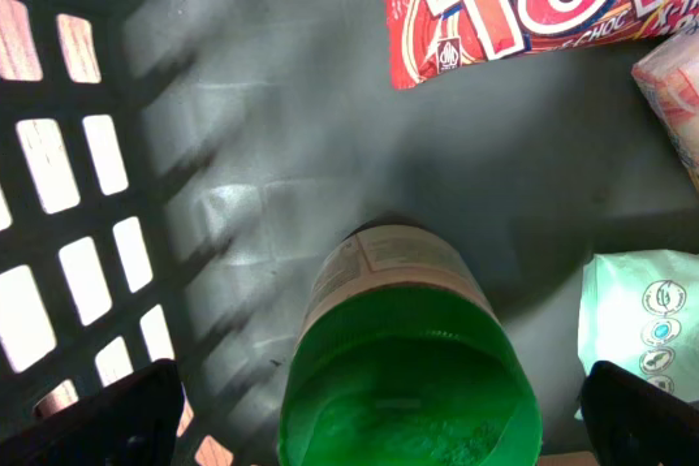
Question: Which way, and how far, should the hand shift sideways to be centered on the mint wipes pack located at (686,314)?
Answer: right 117 mm

Question: Describe the move, relative to the hand, that would put the fingertips at the red wrapper located at (449,34).
Answer: right 24 mm, up 70 mm and forward 82 mm

Question: how far away is the mint wipes pack located at (686,314) from the camera in this shot
Answer: around 158 mm

